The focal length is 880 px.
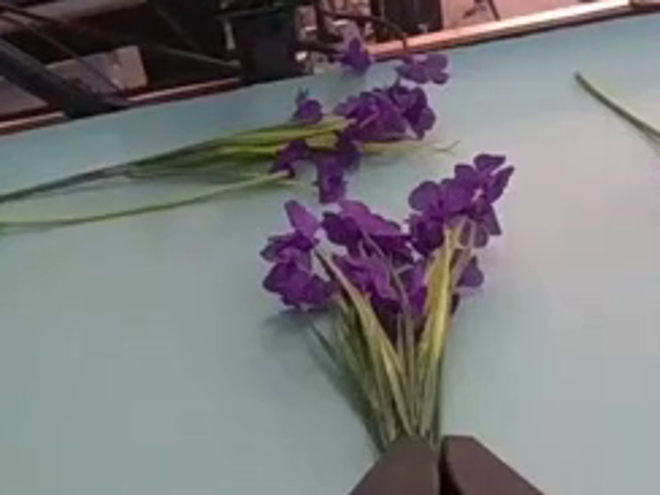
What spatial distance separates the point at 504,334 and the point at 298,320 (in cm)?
10.3

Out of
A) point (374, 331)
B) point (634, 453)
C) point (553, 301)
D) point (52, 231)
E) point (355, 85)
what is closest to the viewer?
point (634, 453)

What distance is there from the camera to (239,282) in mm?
480

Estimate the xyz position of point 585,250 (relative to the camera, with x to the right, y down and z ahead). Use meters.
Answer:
(0.131, 0.002, 0.445)

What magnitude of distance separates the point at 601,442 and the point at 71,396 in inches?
9.45

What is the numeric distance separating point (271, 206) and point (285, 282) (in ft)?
0.496

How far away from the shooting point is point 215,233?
1.773 ft

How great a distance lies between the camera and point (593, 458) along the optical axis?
0.309m

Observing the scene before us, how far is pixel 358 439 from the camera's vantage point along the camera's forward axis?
0.342 meters

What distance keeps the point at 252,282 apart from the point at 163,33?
0.642 meters

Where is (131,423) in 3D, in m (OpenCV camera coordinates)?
(-0.087, 0.077, 0.378)

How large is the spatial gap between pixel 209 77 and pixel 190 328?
0.385 m

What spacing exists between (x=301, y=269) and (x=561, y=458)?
0.156m

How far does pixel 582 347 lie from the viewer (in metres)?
0.372

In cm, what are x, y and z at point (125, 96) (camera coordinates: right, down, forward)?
(-17.0, -12.4, 74.5)

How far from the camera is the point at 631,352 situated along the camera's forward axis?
1.187ft

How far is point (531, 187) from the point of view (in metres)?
0.521

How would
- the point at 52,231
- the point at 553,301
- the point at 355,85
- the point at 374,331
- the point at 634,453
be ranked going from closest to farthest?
the point at 634,453 → the point at 374,331 → the point at 553,301 → the point at 52,231 → the point at 355,85

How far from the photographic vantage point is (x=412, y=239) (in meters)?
0.423

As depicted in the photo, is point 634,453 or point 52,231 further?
point 52,231

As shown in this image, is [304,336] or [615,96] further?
[615,96]

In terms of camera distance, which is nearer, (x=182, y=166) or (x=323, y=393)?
(x=323, y=393)

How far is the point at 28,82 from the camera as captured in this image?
711 mm
